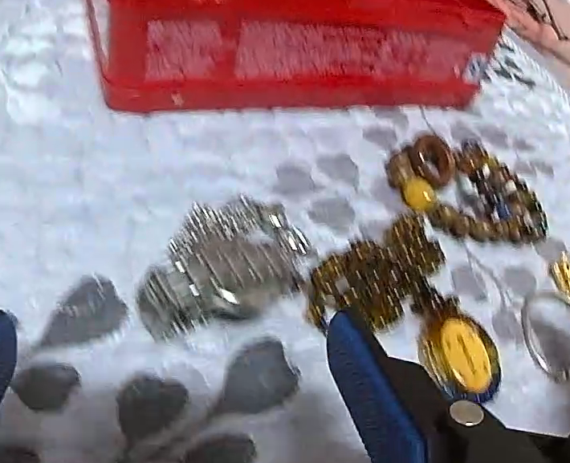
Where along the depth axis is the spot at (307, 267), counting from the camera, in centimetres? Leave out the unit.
18.5
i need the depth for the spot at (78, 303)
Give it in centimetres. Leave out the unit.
14.8
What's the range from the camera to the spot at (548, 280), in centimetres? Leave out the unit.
21.7
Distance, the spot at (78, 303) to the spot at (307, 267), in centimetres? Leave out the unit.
8.3
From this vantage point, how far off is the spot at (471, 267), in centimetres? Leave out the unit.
20.8
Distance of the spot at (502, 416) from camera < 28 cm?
yes
